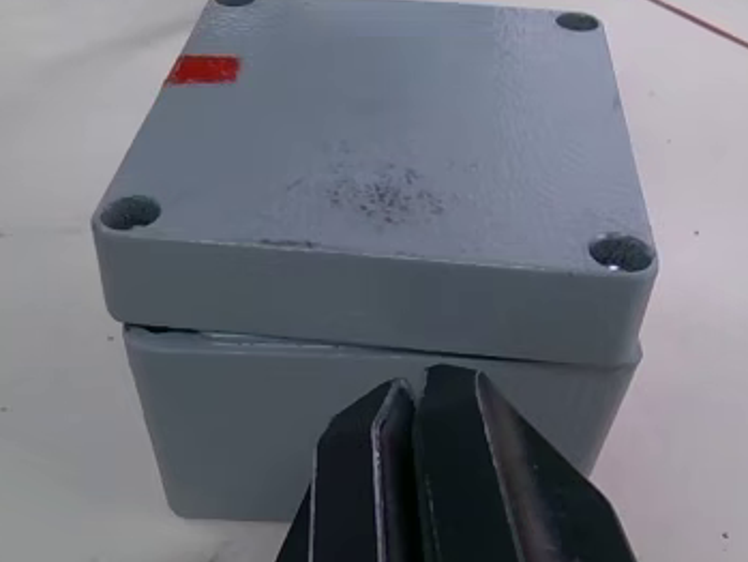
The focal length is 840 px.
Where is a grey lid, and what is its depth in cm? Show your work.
Pixel: (406, 174)
Opposite edges: (127, 155), (640, 192)
Size in pixels = √((640 − 127)² + (192 − 155)²) = 514 px
Real size ≈ 6.5 cm
Distance = focal length × real size / size in pixels = 840 × 6.5 / 514 = 10.6 cm
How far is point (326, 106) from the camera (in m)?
0.118
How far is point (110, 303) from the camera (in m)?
0.103
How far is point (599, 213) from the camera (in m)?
0.101
